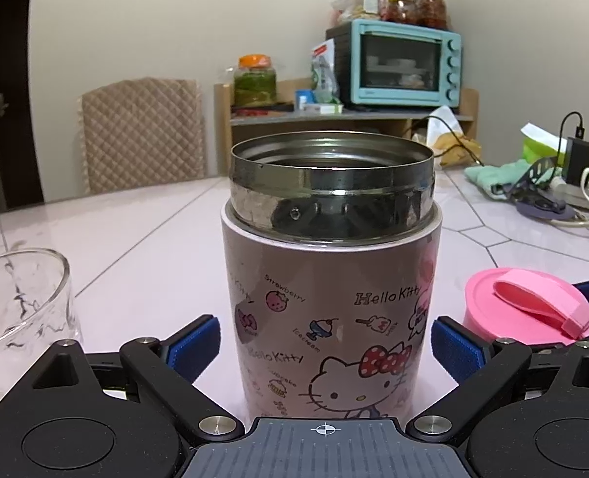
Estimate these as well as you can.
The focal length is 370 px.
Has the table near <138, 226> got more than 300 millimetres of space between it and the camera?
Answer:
yes
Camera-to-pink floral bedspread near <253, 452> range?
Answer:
I can't spot any pink floral bedspread.
